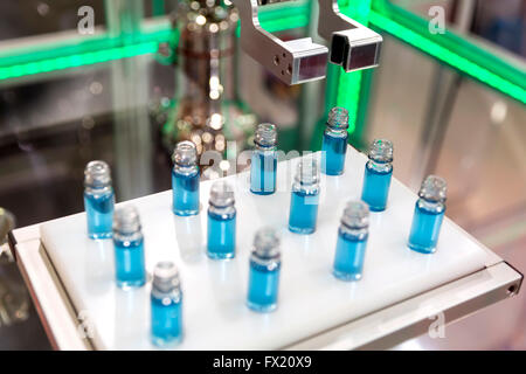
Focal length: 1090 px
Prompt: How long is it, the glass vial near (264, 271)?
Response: 3.8 cm

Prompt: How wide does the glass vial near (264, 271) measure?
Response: 1.3 cm

